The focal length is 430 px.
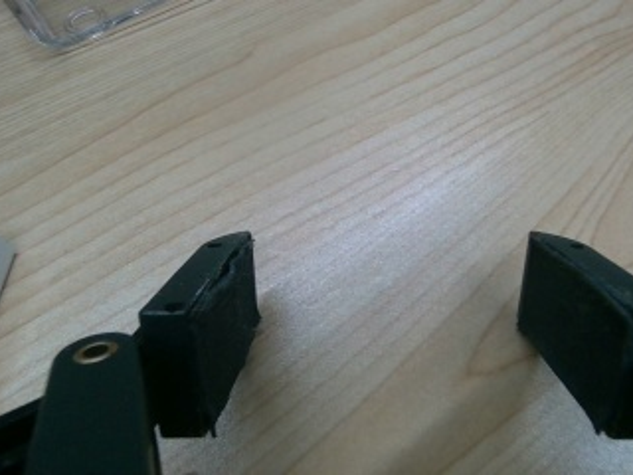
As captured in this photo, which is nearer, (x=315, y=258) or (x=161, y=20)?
(x=315, y=258)

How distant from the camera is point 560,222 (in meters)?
0.114

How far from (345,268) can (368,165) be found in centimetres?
3.5

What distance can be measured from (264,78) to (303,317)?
0.290ft

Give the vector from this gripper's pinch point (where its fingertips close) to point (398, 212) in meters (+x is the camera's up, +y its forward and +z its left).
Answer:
(0.014, 0.007, -0.006)

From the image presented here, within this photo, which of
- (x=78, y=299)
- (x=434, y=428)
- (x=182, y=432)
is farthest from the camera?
(x=78, y=299)

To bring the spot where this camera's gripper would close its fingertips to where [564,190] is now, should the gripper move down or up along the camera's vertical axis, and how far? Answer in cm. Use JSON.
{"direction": "up", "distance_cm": 2.1}

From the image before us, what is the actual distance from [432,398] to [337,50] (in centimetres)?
12.2

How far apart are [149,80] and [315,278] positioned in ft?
0.317

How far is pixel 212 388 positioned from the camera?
71mm

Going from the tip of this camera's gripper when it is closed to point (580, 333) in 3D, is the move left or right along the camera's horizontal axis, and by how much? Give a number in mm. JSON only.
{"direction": "right", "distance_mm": 28}

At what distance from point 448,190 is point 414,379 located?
0.179 feet

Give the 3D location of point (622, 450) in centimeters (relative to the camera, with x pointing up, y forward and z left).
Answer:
(-4.5, 8.6, -6.5)

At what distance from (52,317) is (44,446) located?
71mm

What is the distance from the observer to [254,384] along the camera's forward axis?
0.099 meters

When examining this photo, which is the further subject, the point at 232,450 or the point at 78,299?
the point at 78,299

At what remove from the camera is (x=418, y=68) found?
148 mm

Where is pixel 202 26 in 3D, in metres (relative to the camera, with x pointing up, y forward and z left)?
(0.081, 0.167, 0.043)

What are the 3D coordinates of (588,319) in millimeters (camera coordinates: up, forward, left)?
(-14, 68, -45)

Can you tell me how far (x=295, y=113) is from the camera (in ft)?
0.463

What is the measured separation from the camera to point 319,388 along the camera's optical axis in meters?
0.098

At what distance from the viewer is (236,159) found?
13.3 centimetres

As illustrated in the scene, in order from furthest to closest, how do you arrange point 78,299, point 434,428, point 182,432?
point 78,299 > point 434,428 > point 182,432

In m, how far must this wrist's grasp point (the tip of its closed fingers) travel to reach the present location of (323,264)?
0.016

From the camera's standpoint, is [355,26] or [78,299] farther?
[355,26]

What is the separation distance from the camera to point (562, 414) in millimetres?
90

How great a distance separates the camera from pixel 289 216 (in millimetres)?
121
